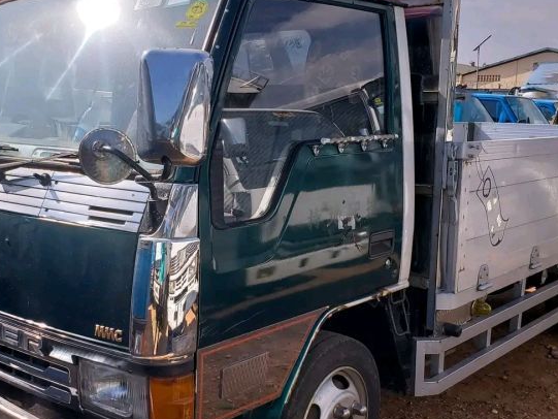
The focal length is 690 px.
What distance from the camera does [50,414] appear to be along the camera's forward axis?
253 centimetres

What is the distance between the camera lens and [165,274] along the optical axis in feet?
7.15

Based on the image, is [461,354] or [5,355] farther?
[461,354]

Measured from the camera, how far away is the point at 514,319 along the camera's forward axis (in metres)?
4.32

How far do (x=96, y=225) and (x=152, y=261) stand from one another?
11.3 inches

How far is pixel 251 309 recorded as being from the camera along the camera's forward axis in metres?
2.54

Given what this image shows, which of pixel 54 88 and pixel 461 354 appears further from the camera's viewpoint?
pixel 461 354

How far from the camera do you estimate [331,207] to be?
2.86 m

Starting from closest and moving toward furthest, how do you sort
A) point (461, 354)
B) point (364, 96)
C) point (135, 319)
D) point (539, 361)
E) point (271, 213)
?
point (135, 319) < point (271, 213) < point (364, 96) < point (461, 354) < point (539, 361)

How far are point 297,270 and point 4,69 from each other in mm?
1585

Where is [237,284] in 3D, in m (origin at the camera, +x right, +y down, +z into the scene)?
(-0.15, 0.27, 2.47)

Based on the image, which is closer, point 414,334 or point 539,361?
point 414,334

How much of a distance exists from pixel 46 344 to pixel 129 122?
0.84 meters

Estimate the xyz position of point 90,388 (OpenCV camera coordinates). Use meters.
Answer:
(-0.64, 0.60, 2.34)

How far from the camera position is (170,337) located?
222cm

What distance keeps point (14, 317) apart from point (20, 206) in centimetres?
40

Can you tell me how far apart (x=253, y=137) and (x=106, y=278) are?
2.50 feet

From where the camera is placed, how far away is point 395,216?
3242 mm

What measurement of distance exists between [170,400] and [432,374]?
5.87 feet

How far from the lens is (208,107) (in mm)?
2111

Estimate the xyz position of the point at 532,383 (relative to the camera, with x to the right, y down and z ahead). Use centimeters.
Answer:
(178, 122, 486)

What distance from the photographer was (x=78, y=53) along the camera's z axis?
9.31 ft

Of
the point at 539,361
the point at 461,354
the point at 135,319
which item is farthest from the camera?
the point at 539,361
